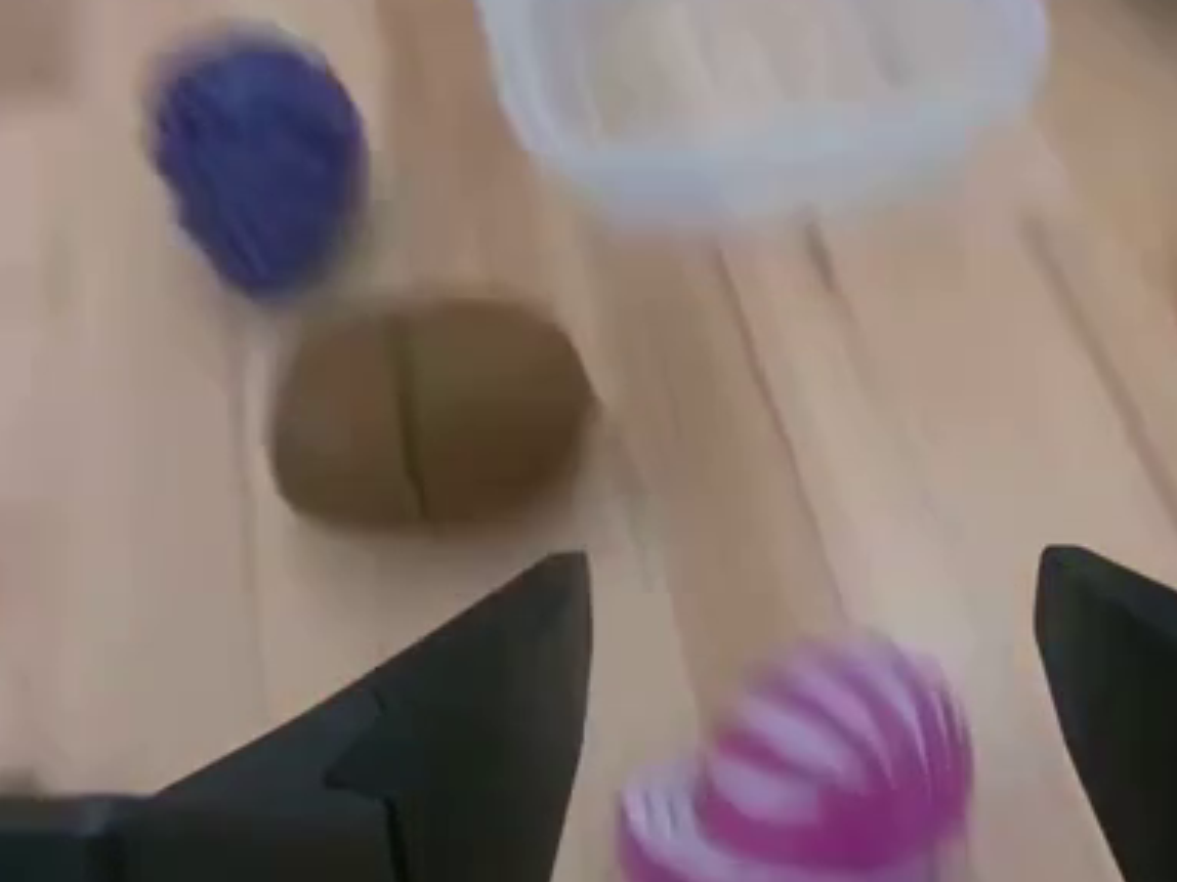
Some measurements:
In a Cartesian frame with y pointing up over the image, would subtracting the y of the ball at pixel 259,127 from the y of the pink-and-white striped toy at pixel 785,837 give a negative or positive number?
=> Negative
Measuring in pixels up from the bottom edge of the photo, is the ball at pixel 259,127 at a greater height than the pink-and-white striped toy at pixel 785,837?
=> Yes
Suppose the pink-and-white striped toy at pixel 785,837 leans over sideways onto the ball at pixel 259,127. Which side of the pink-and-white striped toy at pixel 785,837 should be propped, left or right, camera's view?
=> Left
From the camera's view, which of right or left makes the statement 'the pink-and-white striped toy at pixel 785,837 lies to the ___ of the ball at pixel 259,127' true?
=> Right
